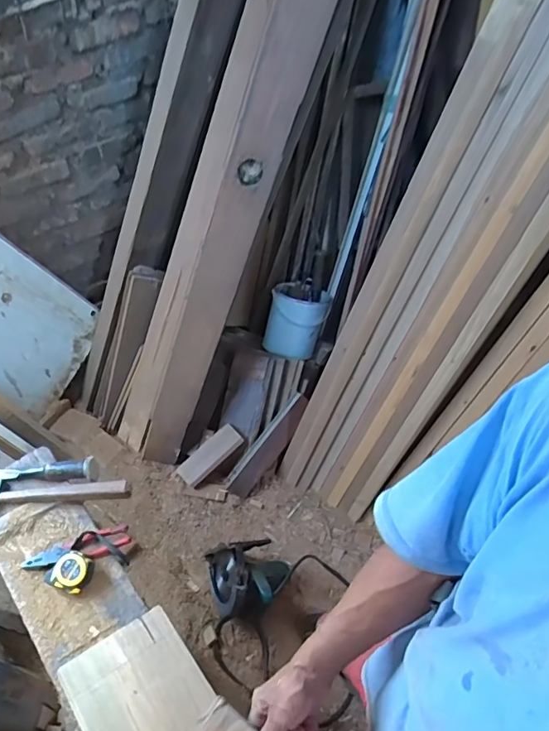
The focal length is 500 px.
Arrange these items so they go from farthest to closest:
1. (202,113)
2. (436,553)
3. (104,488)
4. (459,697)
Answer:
(202,113), (104,488), (436,553), (459,697)

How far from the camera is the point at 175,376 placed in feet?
4.82

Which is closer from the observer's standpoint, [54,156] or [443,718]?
[443,718]

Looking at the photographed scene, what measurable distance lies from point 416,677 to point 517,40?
1.22 m

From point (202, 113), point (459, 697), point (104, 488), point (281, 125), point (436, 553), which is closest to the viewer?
point (459, 697)

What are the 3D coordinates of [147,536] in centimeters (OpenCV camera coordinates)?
(-38.0, 51.5, 139.0)

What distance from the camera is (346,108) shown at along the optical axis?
157.7 centimetres

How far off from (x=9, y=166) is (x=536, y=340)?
4.319 ft

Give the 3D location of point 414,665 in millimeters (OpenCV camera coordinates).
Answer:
(127, 275, 432)

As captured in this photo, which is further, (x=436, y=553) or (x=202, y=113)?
(x=202, y=113)

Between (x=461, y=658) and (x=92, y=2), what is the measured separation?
1.46m

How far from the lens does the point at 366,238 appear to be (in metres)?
1.70

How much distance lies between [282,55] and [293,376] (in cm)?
76.0

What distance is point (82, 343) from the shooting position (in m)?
1.62

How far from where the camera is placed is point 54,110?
4.435 feet

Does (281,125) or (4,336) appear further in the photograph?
(4,336)

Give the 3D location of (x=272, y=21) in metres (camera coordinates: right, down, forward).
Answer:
(-0.025, -0.604, 1.125)

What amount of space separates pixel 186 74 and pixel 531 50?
2.255ft

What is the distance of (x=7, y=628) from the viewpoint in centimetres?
103.3

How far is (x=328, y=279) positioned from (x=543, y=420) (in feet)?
4.81

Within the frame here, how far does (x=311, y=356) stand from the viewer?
1.69 meters

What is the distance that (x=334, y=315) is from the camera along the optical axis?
1758 mm

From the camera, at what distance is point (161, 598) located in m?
1.28
